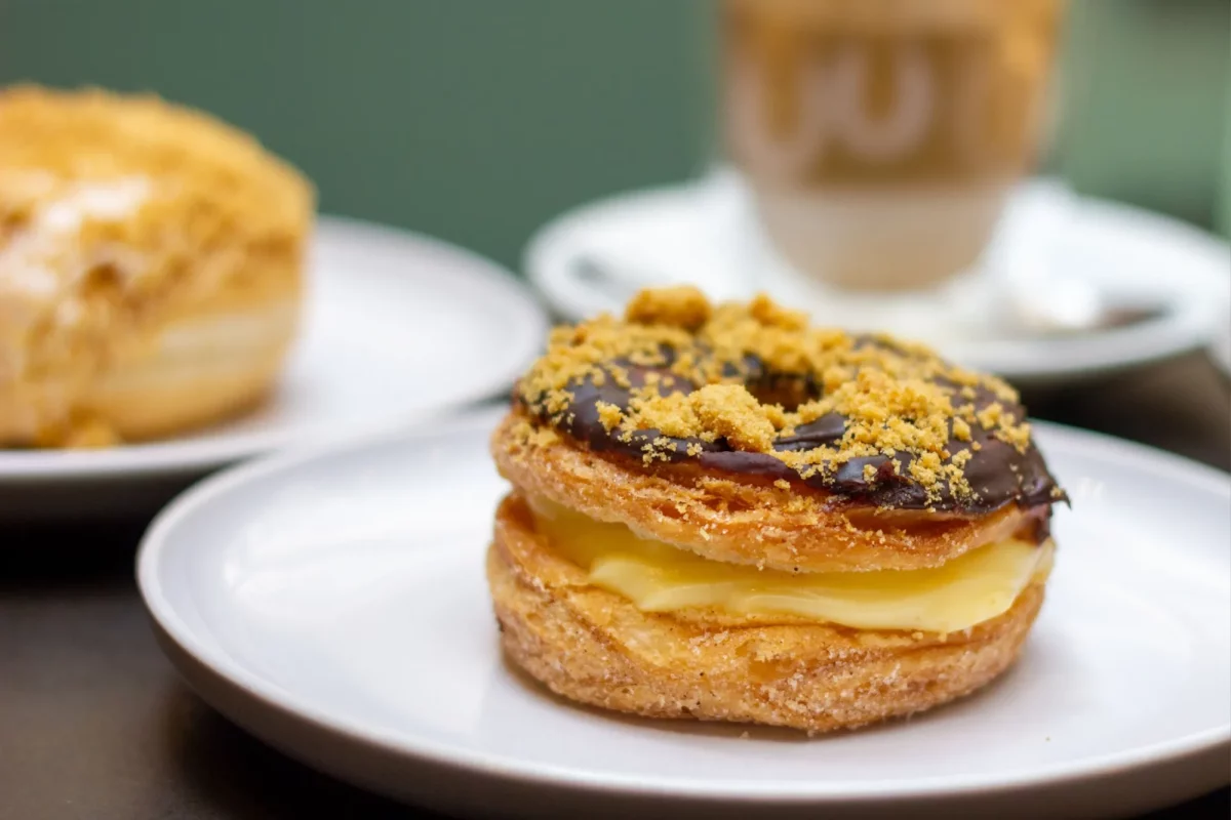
**Question:** Do you know how wide the golden brown pastry near column 763, row 519 is in centimeters? Reply in plain English.
**Answer:** A gripper closing on the golden brown pastry near column 763, row 519 needs an opening of about 8.4 cm.

**Question:** Tell me the distance between the camera and the chocolate drizzle near column 847, row 476. I need it in centimeters. Reply in plain English.
**Answer:** Measured from the camera, the chocolate drizzle near column 847, row 476 is 34.5 cm away.

**Question:** how long is the yellow custard cream filling near column 793, row 590
I need it in centimeters. Reply in plain English.
**Answer:** The longest visible dimension of the yellow custard cream filling near column 793, row 590 is 7.6 cm.

**Question:** Longest visible extent of the flaky pastry layer near column 724, row 652 in centimeters? Reply in plain English.
**Answer:** Physically, the flaky pastry layer near column 724, row 652 is about 7.7 cm in length.

**Question:** Measure how far the chocolate drizzle near column 847, row 476 and the yellow custard cream filling near column 793, row 590 are from each other. I need it in centimeters. Reply in plain English.
**Answer:** The yellow custard cream filling near column 793, row 590 lies at a distance from the chocolate drizzle near column 847, row 476 of about 2.0 cm.

**Question:** What's the distance from my viewpoint to the golden brown pastry near column 763, row 519 in centimeters? Reply in plain English.
**Answer:** From where the picture was taken, the golden brown pastry near column 763, row 519 is about 34.5 cm away.

